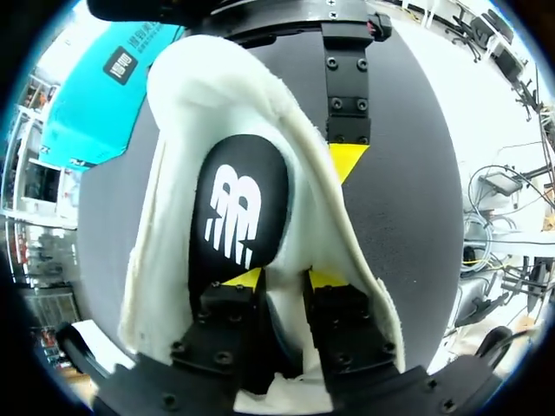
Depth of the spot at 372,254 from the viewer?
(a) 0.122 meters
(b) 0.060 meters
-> a
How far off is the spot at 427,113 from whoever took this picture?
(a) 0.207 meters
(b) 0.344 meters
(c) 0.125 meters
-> c
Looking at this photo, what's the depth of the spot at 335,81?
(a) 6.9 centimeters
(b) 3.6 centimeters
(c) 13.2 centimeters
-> a
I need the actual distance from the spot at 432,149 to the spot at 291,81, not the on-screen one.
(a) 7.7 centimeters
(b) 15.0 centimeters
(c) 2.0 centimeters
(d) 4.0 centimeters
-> b
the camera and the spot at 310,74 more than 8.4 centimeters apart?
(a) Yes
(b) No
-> a
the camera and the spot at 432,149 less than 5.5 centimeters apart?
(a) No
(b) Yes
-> a
